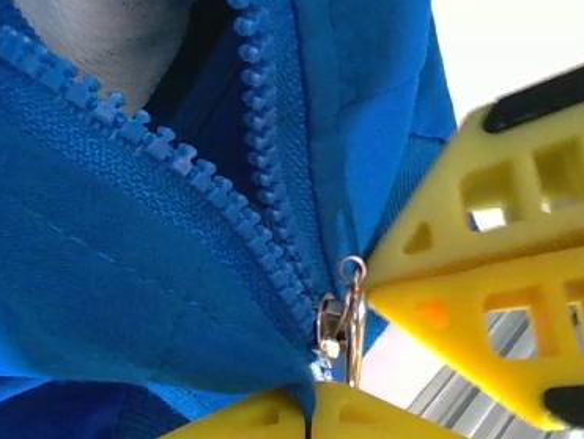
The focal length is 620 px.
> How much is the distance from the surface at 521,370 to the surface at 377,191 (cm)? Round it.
4 centimetres.
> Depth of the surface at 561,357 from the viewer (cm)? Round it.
9 centimetres.
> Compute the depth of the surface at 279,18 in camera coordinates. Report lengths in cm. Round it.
8 centimetres.
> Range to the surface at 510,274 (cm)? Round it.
10 centimetres.
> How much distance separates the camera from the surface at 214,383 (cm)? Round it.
9 centimetres.
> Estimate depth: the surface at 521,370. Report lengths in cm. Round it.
10 centimetres.
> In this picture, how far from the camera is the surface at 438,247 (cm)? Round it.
11 centimetres.
